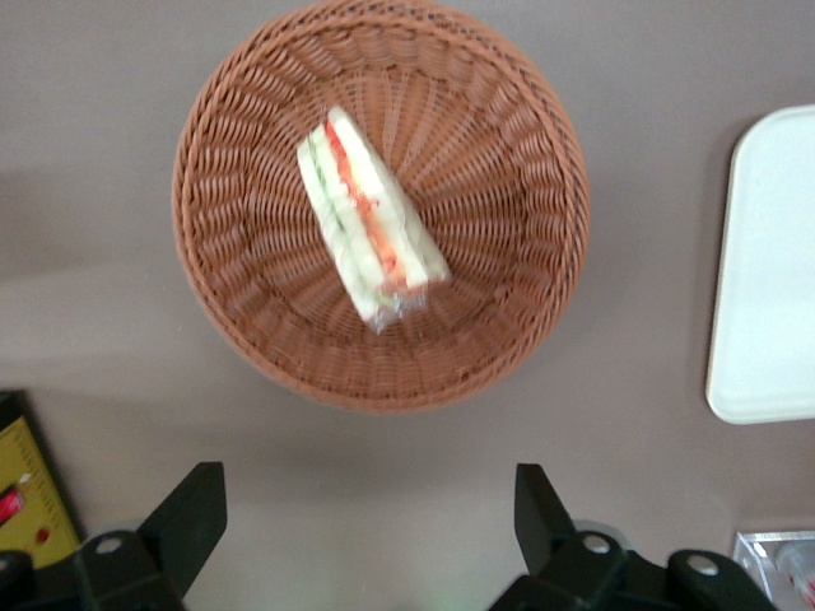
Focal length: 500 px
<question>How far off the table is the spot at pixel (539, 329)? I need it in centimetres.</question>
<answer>Roughly 5.8 cm</answer>
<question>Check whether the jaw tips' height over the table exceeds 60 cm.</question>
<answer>Nope</answer>
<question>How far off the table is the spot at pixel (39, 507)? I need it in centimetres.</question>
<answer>Roughly 3.9 cm</answer>
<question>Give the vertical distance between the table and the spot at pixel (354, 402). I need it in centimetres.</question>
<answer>Roughly 5.7 cm</answer>
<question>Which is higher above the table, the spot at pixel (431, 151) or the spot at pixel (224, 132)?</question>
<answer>The spot at pixel (224, 132)</answer>
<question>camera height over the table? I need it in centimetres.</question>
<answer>Roughly 39.5 cm</answer>
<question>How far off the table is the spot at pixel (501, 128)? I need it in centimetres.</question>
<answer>Roughly 1.7 cm</answer>
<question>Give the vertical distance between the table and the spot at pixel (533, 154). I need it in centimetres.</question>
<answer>Roughly 3.6 cm</answer>
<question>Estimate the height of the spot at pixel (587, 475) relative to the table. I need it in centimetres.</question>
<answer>Roughly 0.0 cm</answer>
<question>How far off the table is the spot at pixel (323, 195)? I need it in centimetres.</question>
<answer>Roughly 7.0 cm</answer>
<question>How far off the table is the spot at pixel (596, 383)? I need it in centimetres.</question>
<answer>Roughly 0.0 cm</answer>
